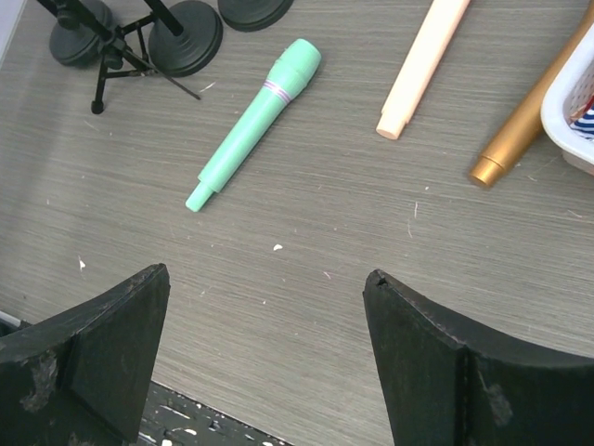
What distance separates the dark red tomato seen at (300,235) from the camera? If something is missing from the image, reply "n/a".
n/a
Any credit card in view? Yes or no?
No.
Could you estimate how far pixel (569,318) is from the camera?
36.4 centimeters.
